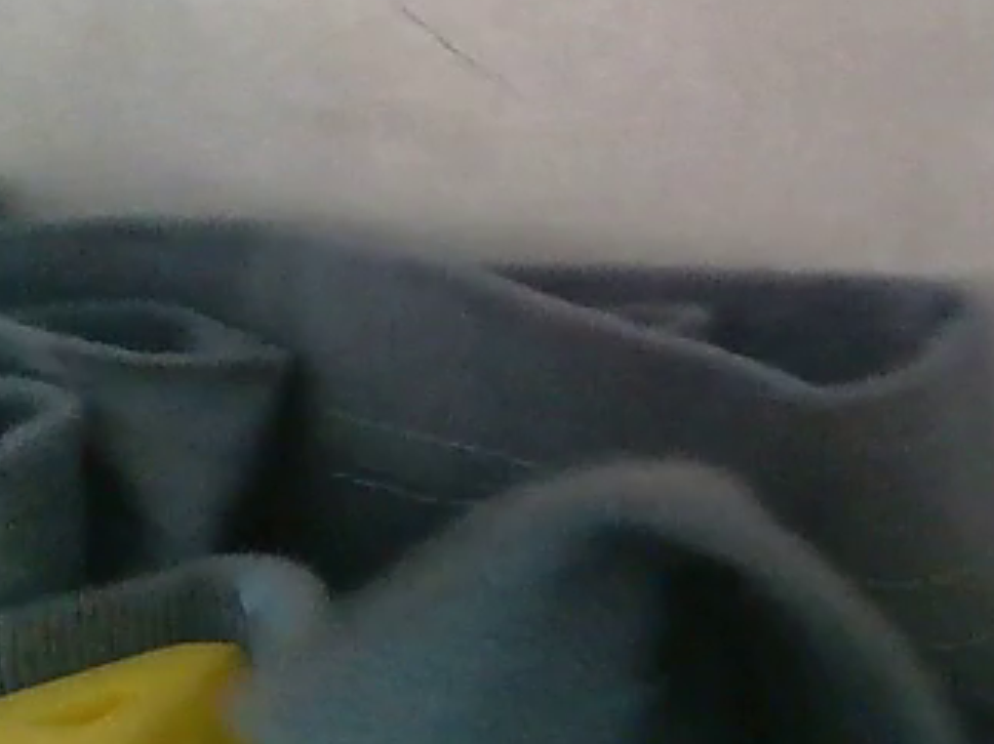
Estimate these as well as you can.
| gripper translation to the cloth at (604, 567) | left: 5 mm, up: 15 mm, back: 1 mm |
